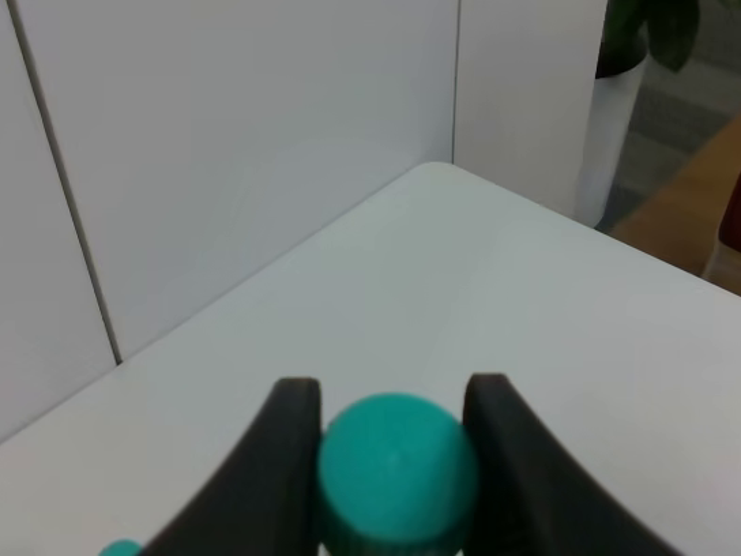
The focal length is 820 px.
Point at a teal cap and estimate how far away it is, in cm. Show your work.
Position in the image: (397, 464)
Endpoints: (318, 474), (477, 474)
Span in pixels = 477 − 318 = 159 px
Actual span ≈ 1.9 cm
Depth = focal length × actual span / span in pixels = 820 × 1.9 / 159 = 9.8 cm
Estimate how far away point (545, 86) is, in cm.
89.3
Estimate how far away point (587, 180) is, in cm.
156.0
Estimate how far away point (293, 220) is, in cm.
62.6
